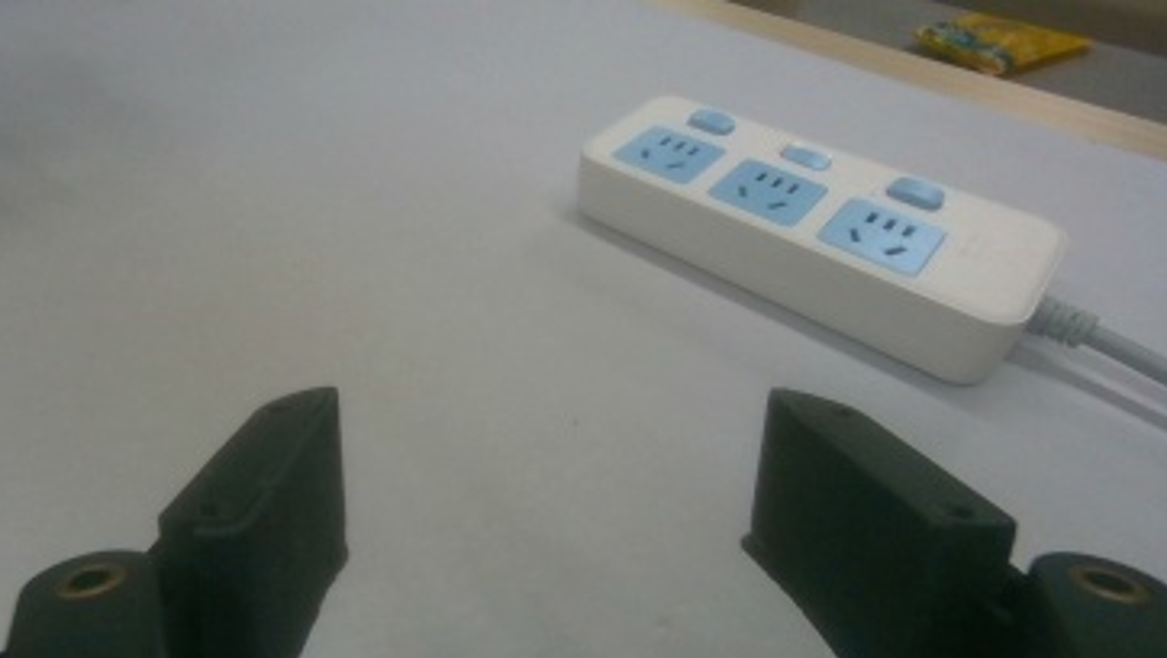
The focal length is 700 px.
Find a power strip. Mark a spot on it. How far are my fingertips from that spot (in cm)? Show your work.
Where the fingertips would meet: pixel (544, 427), depth ≈ 11.2 cm
Power strip: pixel (901, 259), depth ≈ 23.0 cm
Ahead = object depth - fingertip depth = 23.0 - 11.2 = 11.8 cm
Right of the fingertips ≈ 12.7 cm
Down from the fingertips ≈ -4.8 cm
Total distance = sqrt(ahead^2 + right^2 + down^2) = sqrt(11.8^2 + 12.7^2 + (-4.8)^2) = 18.0 cm
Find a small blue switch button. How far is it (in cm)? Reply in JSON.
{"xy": [913, 191], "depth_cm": 25.2}
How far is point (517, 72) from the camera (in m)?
0.396
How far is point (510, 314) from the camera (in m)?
0.260
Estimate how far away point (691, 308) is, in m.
0.261
